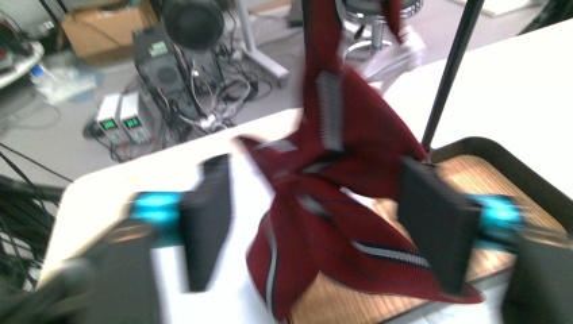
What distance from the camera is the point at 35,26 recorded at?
2237mm

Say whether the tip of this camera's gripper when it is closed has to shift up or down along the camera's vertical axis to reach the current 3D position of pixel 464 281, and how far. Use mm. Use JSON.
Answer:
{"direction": "down", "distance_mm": 21}

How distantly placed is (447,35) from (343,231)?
6.360 feet

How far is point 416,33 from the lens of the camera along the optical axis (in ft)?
5.70

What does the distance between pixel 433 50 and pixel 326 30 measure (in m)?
1.79

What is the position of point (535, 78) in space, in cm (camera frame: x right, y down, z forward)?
(27.8, -9.3, 32.5)

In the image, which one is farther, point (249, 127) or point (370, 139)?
point (249, 127)

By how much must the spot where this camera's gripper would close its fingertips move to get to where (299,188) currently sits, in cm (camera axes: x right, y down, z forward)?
(-0.4, 0.3, 0.8)

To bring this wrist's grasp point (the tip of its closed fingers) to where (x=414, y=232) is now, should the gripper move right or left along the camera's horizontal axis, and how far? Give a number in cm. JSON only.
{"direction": "right", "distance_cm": 2.9}

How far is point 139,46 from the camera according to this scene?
1.28 m

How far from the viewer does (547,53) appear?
0.35 m

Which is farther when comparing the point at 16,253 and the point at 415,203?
the point at 16,253

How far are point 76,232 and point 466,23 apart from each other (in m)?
0.36

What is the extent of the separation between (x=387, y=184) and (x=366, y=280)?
0.05 m

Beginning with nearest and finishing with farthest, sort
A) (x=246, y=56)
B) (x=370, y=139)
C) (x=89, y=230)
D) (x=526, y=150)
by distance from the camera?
(x=370, y=139) → (x=526, y=150) → (x=89, y=230) → (x=246, y=56)

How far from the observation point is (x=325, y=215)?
0.12 meters

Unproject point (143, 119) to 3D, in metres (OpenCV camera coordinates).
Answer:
(-0.672, -0.200, 1.374)

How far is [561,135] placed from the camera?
266 mm

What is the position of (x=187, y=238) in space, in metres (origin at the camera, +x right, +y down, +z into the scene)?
(-0.024, 0.019, 0.071)

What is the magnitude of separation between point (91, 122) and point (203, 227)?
72.97 inches

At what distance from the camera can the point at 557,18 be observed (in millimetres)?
1098

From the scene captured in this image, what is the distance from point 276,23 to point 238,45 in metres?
0.42

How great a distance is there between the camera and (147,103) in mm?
1521

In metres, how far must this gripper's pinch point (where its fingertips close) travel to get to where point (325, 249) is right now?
0.04

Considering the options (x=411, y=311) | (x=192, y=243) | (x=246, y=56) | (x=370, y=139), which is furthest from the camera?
(x=246, y=56)

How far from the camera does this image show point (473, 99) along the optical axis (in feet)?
1.04

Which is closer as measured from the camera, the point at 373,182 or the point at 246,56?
the point at 373,182
